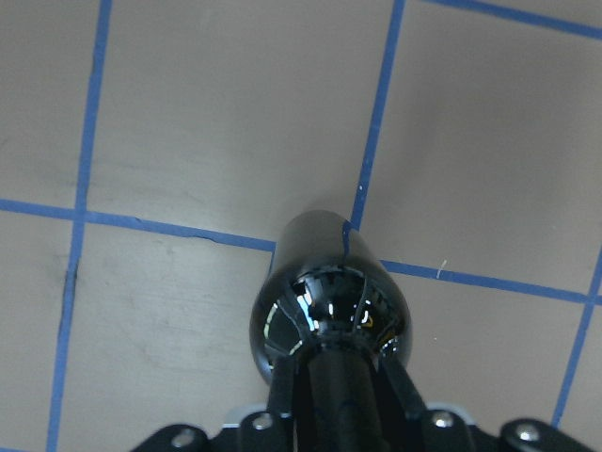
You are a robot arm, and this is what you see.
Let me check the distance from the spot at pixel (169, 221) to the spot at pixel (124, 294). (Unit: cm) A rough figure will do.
8
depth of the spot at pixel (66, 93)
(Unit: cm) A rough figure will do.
37
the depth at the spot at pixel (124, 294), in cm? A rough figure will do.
39
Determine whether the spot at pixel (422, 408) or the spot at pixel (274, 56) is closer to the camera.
spot at pixel (422, 408)
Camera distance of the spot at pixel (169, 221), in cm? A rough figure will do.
39
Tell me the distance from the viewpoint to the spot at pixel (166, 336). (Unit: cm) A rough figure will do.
40
